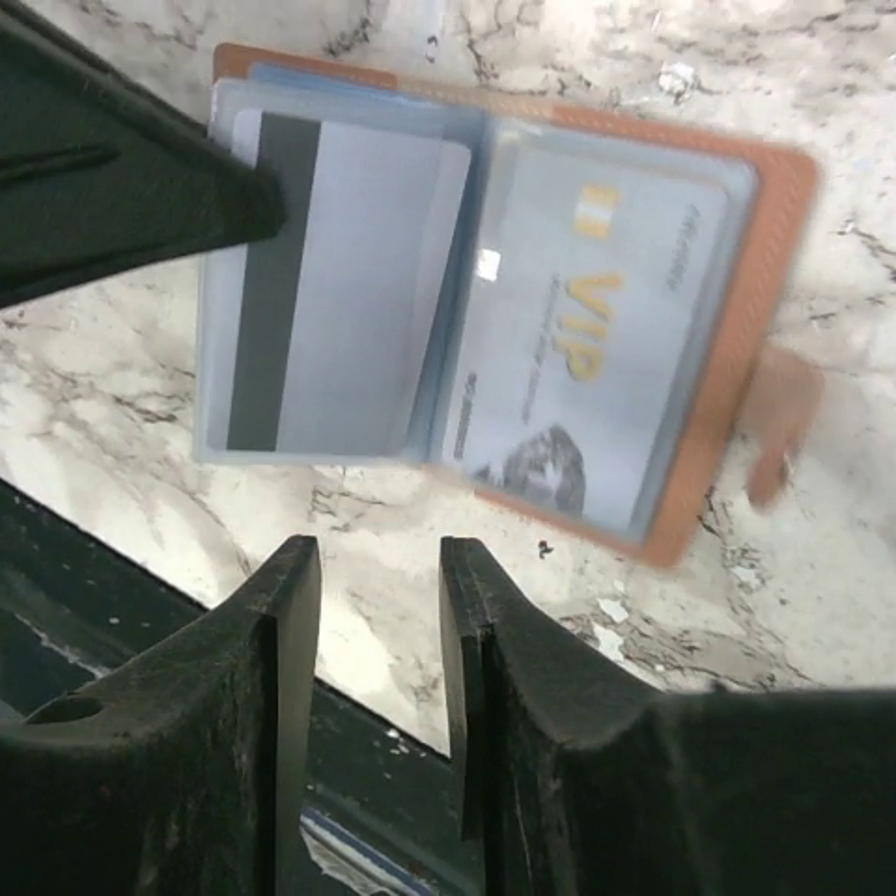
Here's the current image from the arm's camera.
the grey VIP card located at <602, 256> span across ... 0.055m
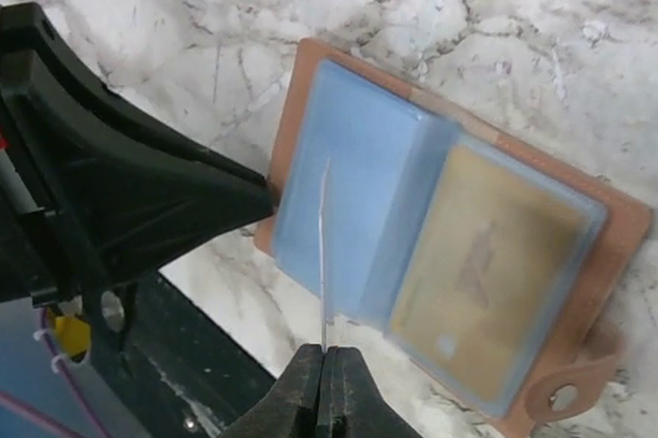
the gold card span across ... 0.060m
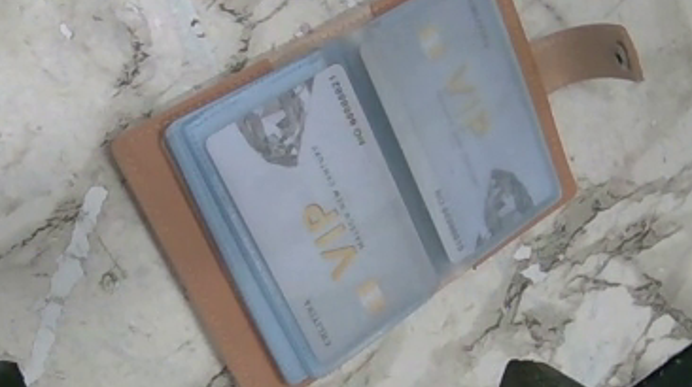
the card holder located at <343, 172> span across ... 0.099m
